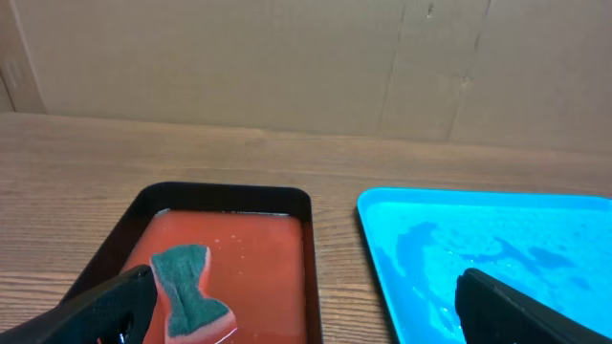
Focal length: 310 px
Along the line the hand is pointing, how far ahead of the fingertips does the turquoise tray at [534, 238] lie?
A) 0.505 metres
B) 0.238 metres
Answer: B
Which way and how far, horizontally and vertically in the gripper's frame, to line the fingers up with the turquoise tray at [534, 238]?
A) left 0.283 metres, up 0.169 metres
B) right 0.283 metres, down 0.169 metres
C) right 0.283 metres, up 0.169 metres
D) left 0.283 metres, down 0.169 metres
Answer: B
